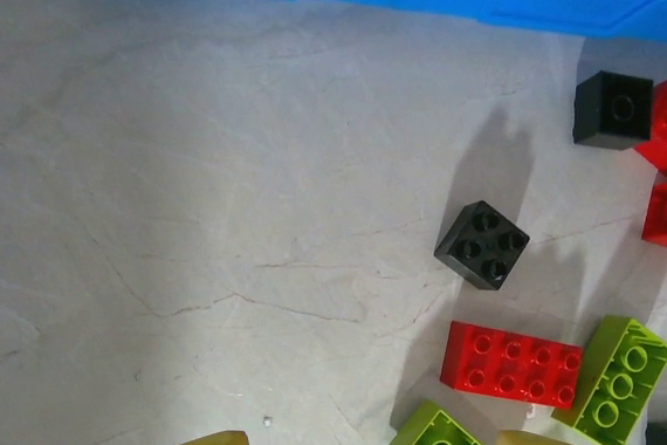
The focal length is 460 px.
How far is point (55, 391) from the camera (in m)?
0.20
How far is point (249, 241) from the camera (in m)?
0.21
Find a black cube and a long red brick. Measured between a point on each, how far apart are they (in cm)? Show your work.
Black cube: pixel (482, 244), depth ≈ 21.4 cm
Long red brick: pixel (510, 362), depth ≈ 21.9 cm
Offset in the image plane ≈ 5.8 cm
Depth offset = 21.9 − 21.4 = 0.5 cm
Straight-line distance = √(offset in the image plane² + depth offset²) = √(5.8² + 0.5²) = 5.8 cm
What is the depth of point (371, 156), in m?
0.22
